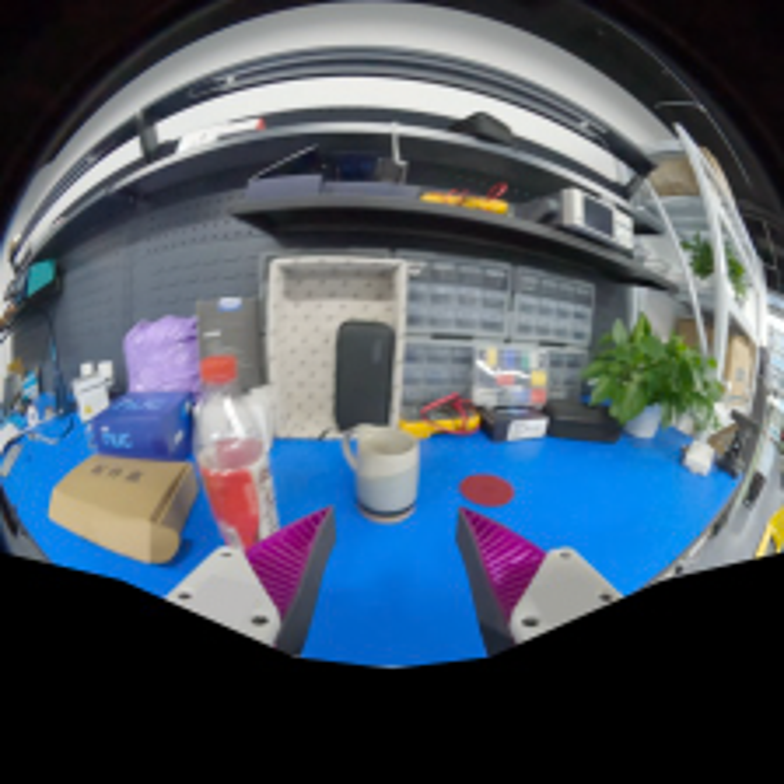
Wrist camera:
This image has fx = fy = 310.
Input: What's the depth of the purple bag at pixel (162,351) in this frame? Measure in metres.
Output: 0.509
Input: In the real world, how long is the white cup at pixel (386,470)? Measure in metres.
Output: 0.118
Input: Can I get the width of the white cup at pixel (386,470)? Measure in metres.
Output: 0.078
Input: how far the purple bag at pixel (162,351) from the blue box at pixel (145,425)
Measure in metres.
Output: 0.208
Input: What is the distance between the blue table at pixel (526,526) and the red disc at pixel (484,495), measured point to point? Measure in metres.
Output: 0.091
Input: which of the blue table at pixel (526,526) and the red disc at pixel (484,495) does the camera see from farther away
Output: red disc
